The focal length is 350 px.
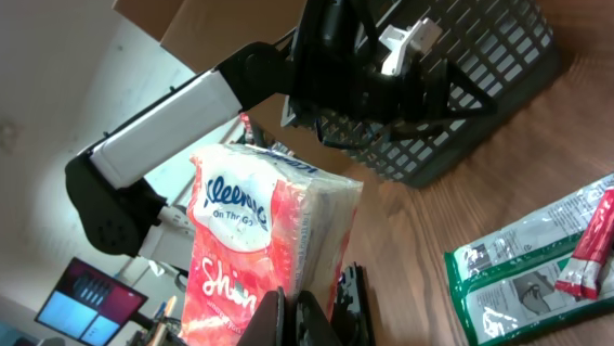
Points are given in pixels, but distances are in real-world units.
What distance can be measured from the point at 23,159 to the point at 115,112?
33.47 inches

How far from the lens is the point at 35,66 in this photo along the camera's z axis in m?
2.364

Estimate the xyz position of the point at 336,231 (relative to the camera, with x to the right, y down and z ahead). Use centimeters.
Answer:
(0.8, 1.7, 10.0)

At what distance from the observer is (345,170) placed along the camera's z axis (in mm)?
1008

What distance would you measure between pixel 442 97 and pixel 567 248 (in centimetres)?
20.7

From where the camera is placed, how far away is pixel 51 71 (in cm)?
238.6

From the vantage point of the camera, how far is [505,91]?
0.575m

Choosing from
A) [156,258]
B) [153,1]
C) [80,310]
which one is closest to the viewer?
[156,258]

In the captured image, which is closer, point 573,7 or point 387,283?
point 387,283

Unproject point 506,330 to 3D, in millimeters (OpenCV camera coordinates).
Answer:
(208, 165, 373)

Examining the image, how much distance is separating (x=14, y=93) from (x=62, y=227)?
1097mm

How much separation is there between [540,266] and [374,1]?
0.399m

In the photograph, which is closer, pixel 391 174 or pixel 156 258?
pixel 156 258

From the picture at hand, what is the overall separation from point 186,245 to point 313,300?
37.4 centimetres

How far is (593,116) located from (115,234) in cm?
60.3

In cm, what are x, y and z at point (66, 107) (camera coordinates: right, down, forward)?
(-176.8, -47.9, 248.7)

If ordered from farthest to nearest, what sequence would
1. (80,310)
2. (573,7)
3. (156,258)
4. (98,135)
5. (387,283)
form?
(98,135) > (80,310) > (573,7) > (387,283) > (156,258)

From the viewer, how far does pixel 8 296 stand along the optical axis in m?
2.991

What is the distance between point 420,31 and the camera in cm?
41.6

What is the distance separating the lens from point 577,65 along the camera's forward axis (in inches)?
21.21

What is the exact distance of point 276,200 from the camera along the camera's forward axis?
0.099m

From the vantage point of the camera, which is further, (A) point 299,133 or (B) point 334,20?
(A) point 299,133

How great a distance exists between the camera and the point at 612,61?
1.622 feet
